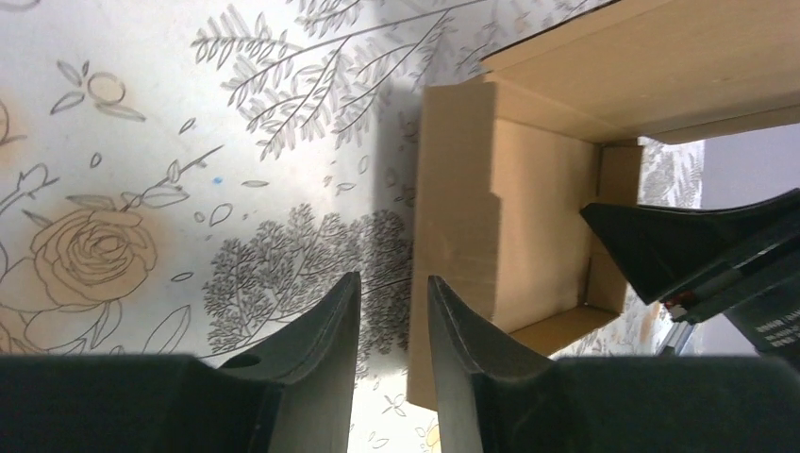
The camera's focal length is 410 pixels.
What depth does the camera see the box at <674, 71> at? Use a full sentence.
Answer:
The camera sees the box at <674, 71> at a depth of 0.171 m.
How far do I shift left or right to line up with the box at <674, 71>? Use a full sentence.
Answer:
The TCP must translate sideways to align with the box at <674, 71>, by 0.118 m to the right.
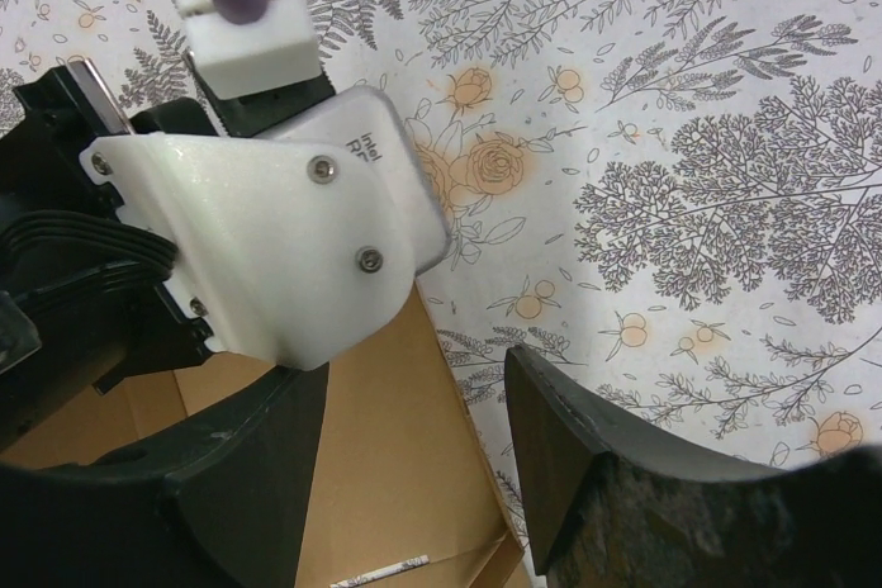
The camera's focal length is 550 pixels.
What depth does the camera see the box at <403, 502> at? Use a full sentence.
Answer:
The camera sees the box at <403, 502> at a depth of 0.254 m.
How far do I shift left or right to line up with the box at <403, 502>? Use a full sentence.
Answer:
The TCP must translate sideways to align with the box at <403, 502>, by 0.006 m to the left.
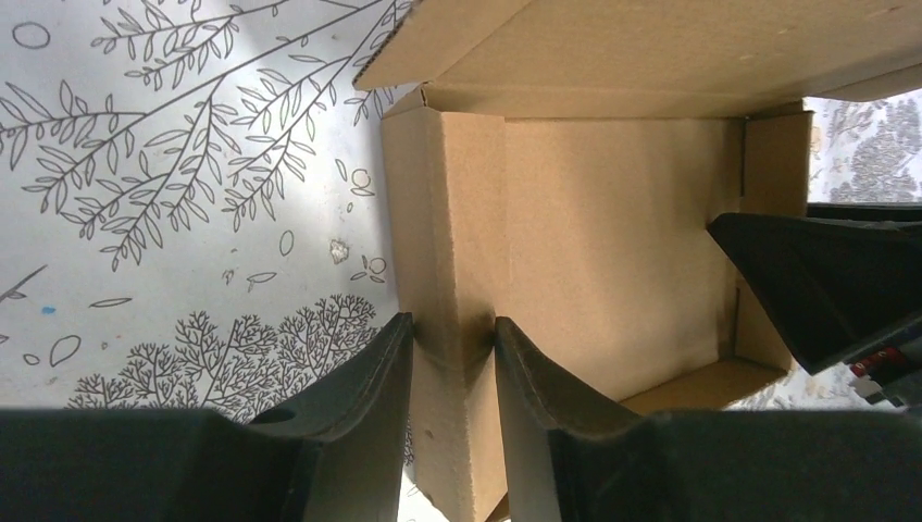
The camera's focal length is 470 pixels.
What depth does the camera see the box at <600, 124> at? Use a full sentence.
Answer:
The camera sees the box at <600, 124> at a depth of 0.189 m.
How far do I shift left or right to line up with the box at <600, 124>? Use a full sentence.
Answer:
The TCP must translate sideways to align with the box at <600, 124>, by 0.058 m to the right.
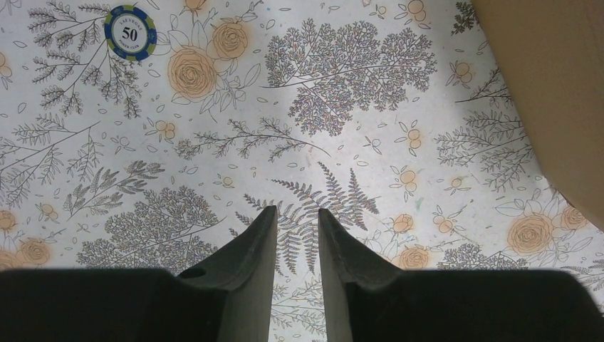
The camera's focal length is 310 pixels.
What depth does the camera see the small poker chip at <131, 33> at? Use a full sentence.
Answer:
The camera sees the small poker chip at <131, 33> at a depth of 0.235 m.
How far do I shift left or right to line up with the small poker chip at <131, 33>? Use a full sentence.
Answer:
The TCP must translate sideways to align with the small poker chip at <131, 33>, by 0.131 m to the left.
